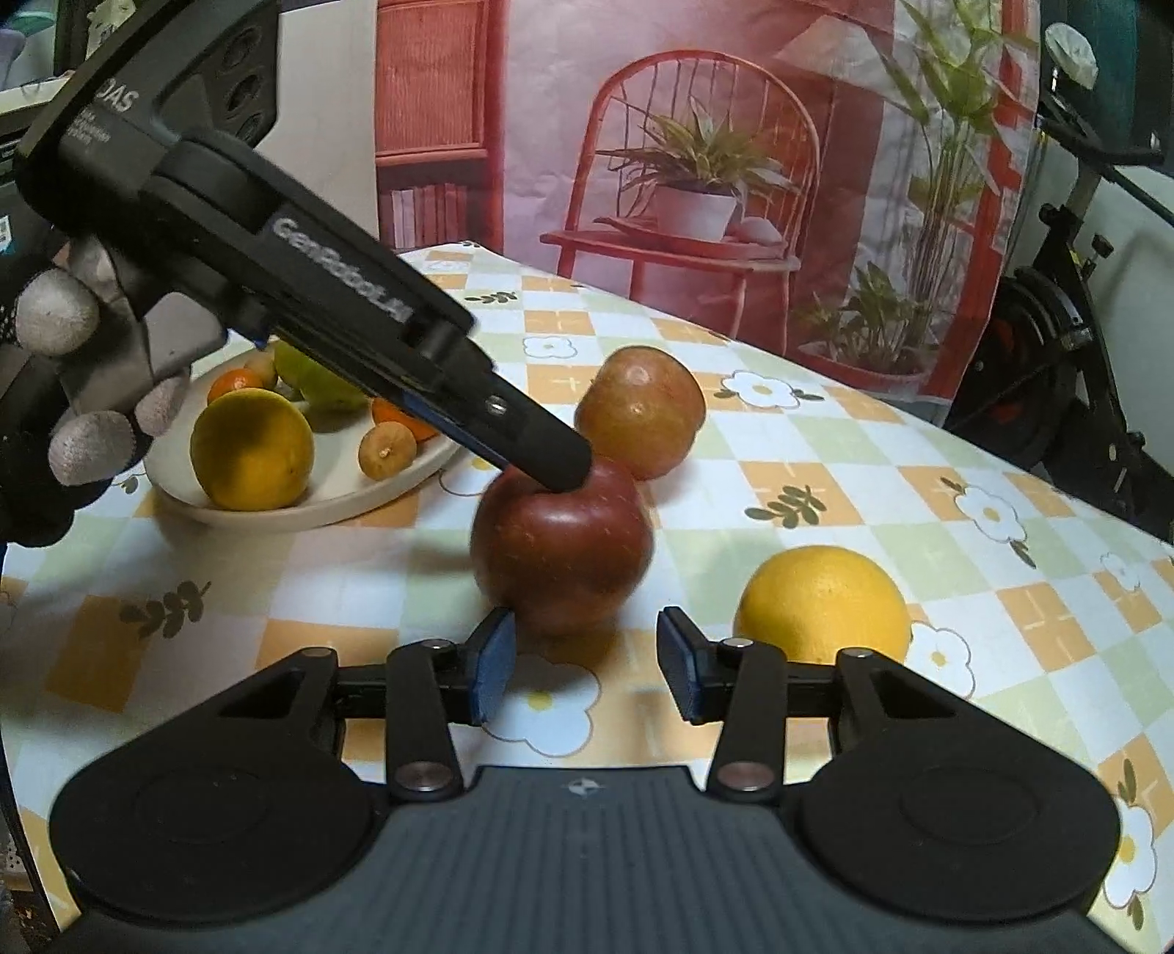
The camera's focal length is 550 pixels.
**Checking: how far is the yellow fruit seen at (813, 601) from my camera right now? Answer in centimeters. Number only.**
15

**What's the spatial distance between the dark red apple seen at (564, 561) and the yellow fruit seen at (813, 601)? Answer in centimeters. Number only.**
7

**Depth estimate for the dark red apple seen at (564, 561), please. Answer in centimeters. Number only.**
15

**Can you tell whether the dark red apple seen at (564, 561) is broader than 2 centimeters? Write 1 for yes and 0 for no.**
1

